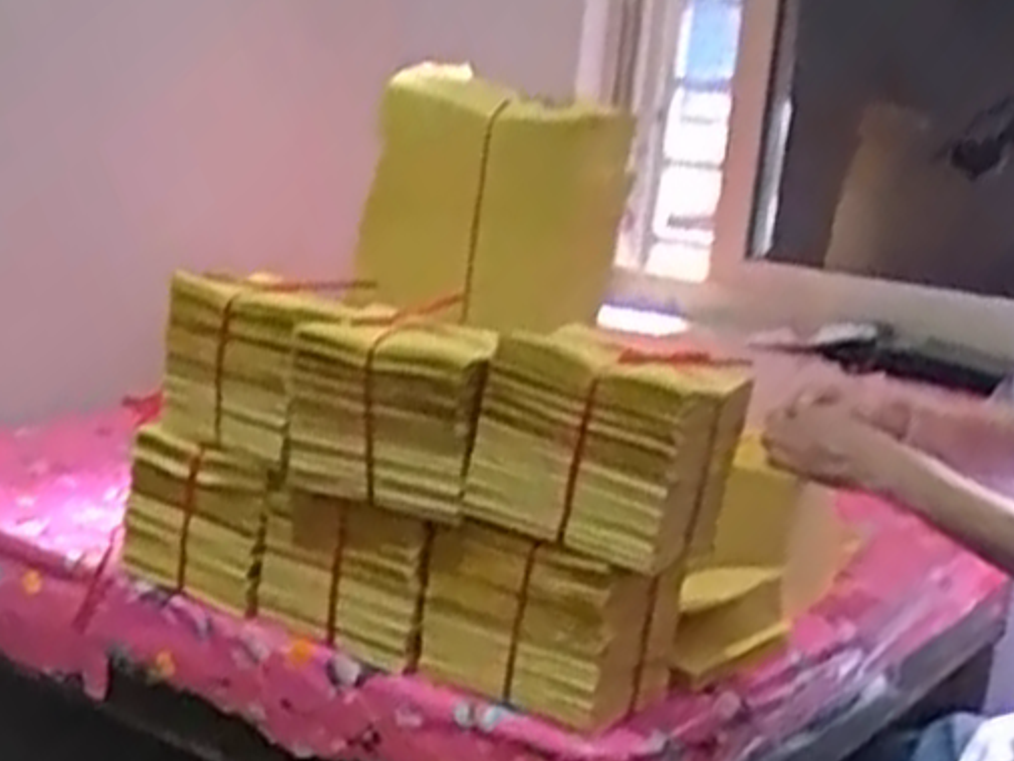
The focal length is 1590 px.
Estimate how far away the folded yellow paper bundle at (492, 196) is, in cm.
168.7
